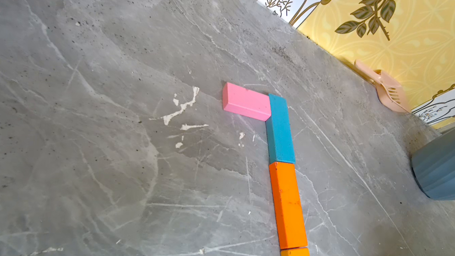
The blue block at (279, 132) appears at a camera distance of 0.282 m.
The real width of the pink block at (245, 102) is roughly 0.031 m.
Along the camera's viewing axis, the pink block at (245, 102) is 0.268 m out.
